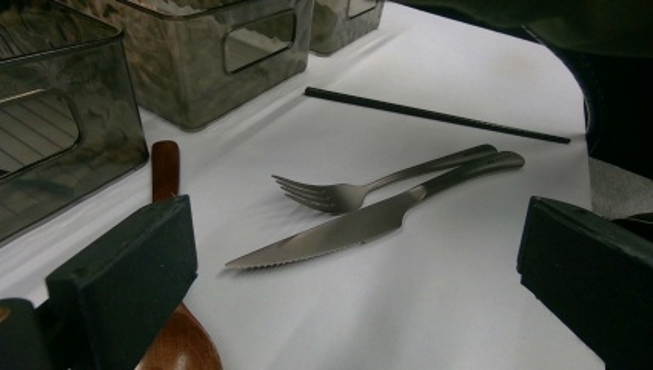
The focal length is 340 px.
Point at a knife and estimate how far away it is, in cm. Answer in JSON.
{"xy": [339, 235], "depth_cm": 18.2}
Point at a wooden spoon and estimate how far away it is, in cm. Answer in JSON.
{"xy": [165, 165], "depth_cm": 19.8}
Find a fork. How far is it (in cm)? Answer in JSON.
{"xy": [362, 193], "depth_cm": 21.2}
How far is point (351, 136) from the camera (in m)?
0.258
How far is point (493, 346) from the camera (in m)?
0.153
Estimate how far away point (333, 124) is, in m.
0.267
